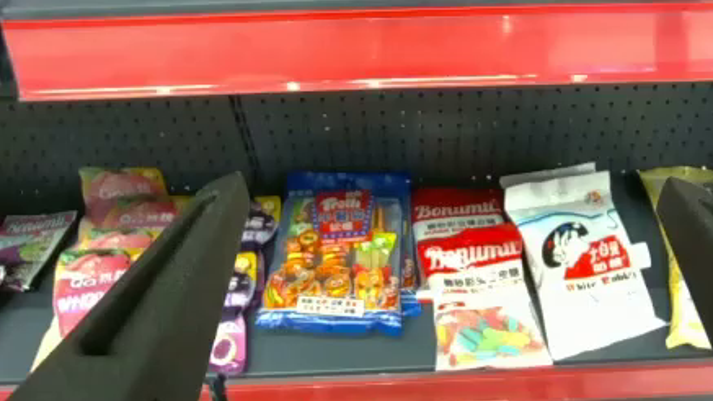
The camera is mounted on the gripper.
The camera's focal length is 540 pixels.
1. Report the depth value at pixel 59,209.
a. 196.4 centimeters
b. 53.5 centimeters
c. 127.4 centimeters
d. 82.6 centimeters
d
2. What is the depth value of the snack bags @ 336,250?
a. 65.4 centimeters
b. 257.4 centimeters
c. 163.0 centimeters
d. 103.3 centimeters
a
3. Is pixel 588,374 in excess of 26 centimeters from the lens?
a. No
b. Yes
b
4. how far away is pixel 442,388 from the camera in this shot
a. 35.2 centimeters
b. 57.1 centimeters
b
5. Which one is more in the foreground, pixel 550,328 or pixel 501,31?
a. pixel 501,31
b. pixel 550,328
a
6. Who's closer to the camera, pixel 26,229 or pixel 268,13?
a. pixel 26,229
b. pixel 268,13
b
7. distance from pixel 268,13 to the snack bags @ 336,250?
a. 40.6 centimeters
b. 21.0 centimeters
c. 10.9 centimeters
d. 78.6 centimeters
a
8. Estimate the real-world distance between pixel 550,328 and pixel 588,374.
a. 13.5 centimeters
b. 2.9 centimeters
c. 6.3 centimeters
c
